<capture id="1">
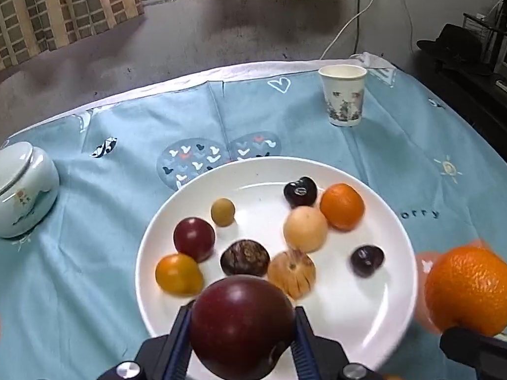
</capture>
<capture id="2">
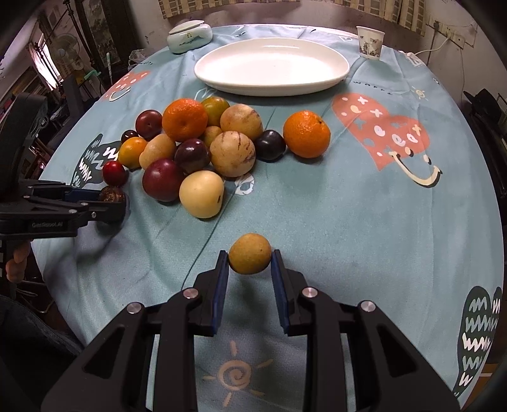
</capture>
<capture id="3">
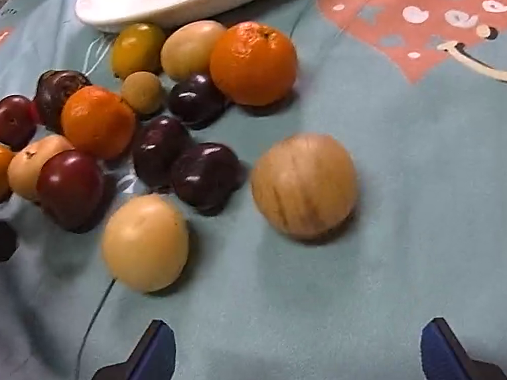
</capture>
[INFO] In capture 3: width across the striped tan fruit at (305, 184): 4.0 cm
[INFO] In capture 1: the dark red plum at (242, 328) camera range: 9.5 cm
